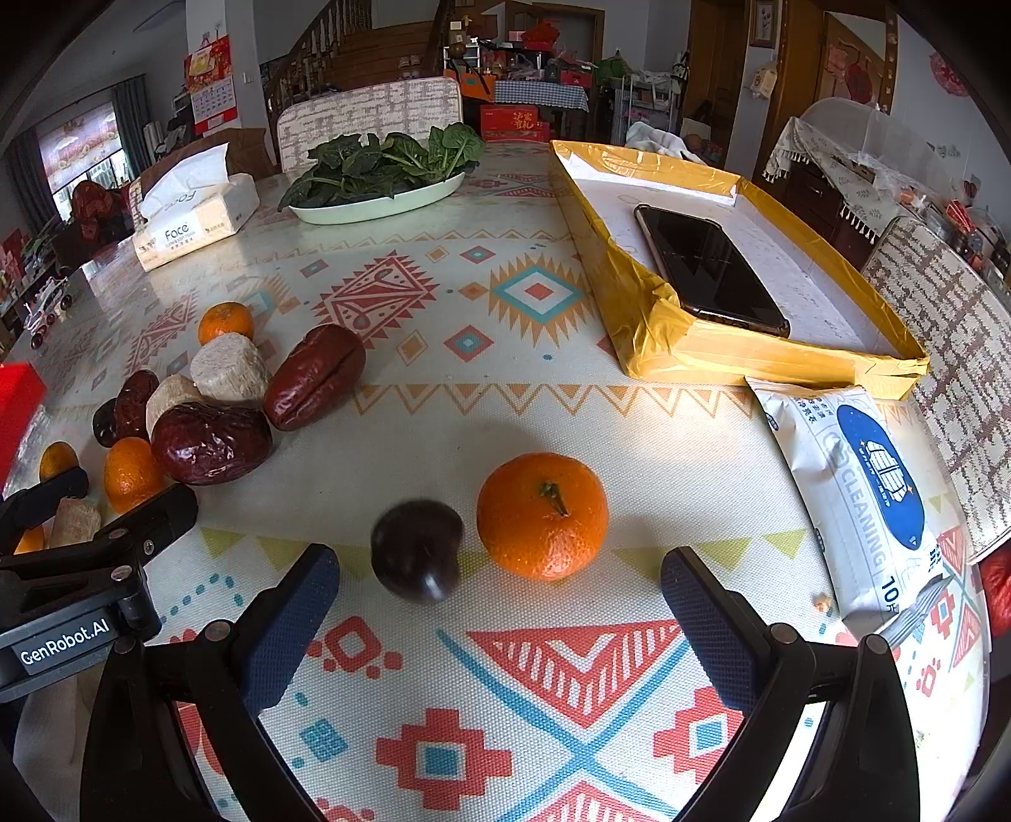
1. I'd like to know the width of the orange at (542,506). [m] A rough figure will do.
0.03
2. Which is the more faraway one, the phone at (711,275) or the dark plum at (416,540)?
phone
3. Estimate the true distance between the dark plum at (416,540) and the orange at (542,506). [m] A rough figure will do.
0.03
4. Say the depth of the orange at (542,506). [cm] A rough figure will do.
9
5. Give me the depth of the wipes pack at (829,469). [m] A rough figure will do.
0.11
